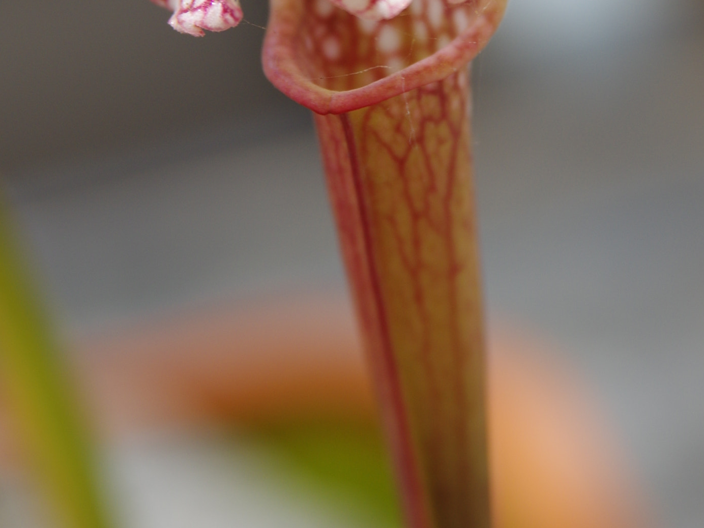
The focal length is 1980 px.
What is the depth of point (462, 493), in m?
0.181
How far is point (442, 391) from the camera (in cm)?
17.8
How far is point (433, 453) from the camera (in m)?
0.180
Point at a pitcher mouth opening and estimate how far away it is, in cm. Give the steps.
Location: (367, 44)
Endpoints: (263, 47), (492, 34)
Apparent size = √((492 − 263)² + (47 − 34)²) = 229 px
Actual size ≈ 2.1 cm
Depth = focal length × actual size / apparent size = 1980 × 2.1 / 229 = 18.2 cm
